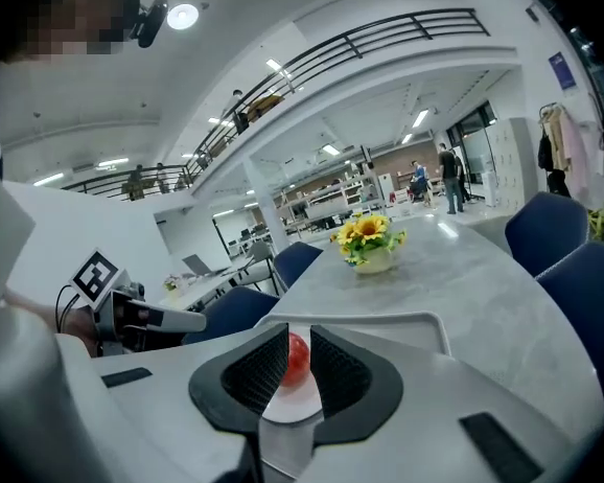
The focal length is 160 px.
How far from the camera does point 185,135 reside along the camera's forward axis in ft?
15.644

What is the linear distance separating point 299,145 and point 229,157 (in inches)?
71.99

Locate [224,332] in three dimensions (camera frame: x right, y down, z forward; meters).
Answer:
(-0.241, 0.282, 0.416)

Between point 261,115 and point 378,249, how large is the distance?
392.3 cm

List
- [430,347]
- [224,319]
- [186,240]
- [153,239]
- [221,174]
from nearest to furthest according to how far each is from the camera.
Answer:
[430,347], [224,319], [153,239], [221,174], [186,240]

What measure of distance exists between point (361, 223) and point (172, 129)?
6.691 meters

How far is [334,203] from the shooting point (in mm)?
2684

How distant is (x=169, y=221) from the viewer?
14.438 feet

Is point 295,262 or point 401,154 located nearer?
point 295,262

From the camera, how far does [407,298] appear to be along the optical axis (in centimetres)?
30.6

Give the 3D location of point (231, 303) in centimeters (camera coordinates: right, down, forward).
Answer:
(-24.1, 21.1, 49.0)

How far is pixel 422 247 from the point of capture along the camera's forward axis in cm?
48.2

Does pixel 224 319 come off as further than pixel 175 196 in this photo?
No

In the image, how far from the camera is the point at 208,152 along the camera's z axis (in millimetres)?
3627

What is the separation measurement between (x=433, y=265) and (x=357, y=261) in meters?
0.220

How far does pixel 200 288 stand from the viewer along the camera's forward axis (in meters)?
1.070

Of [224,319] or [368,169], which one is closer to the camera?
[224,319]

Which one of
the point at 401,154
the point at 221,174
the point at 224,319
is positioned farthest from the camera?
the point at 401,154

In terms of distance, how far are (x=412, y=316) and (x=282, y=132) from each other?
3.100 metres

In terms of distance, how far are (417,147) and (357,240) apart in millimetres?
7975

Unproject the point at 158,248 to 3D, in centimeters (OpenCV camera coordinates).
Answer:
(-235.3, 7.9, 205.8)

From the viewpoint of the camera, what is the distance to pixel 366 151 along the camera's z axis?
2.128 meters

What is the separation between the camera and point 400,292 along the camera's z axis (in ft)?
1.095
